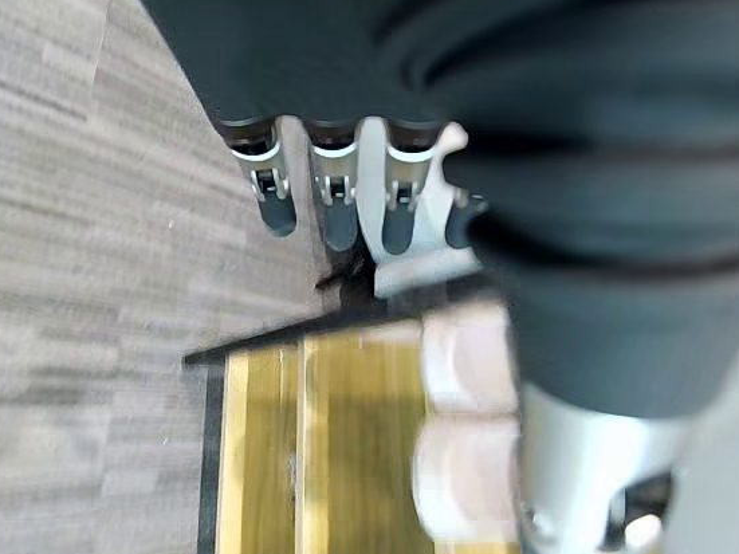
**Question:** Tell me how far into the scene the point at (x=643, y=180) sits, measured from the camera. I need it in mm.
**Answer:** The camera is 42 millimetres from the point at (x=643, y=180).

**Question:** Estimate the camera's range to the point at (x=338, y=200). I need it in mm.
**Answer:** About 167 millimetres.

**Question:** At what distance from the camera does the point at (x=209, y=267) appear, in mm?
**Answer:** The camera is 748 millimetres from the point at (x=209, y=267).

